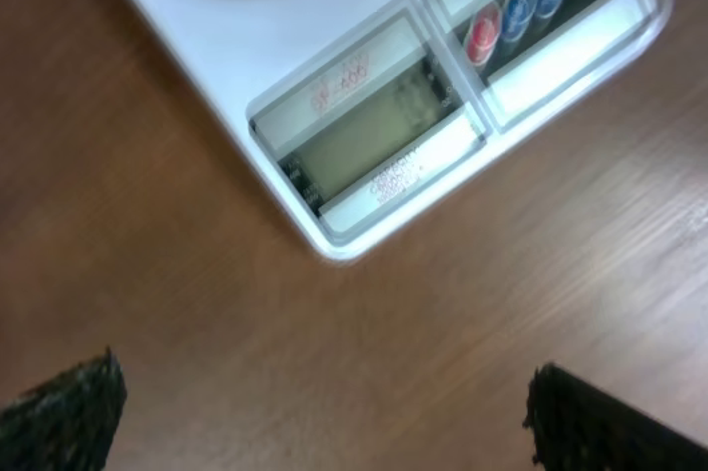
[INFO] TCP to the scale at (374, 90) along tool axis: 3 in
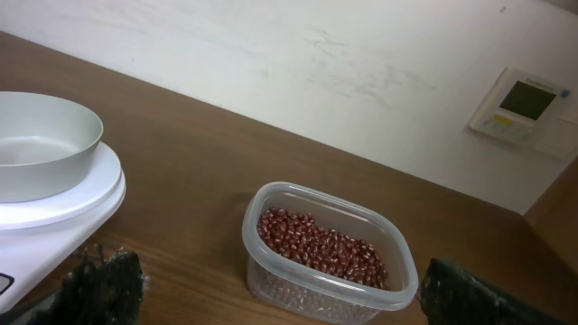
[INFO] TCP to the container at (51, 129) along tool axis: 8 in
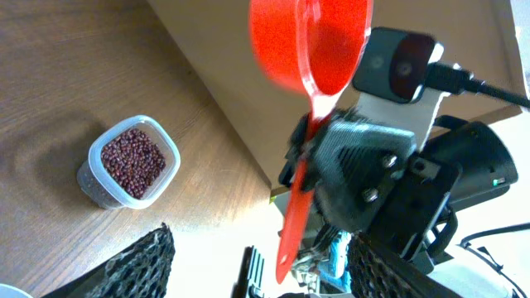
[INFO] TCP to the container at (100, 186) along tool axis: 9 in
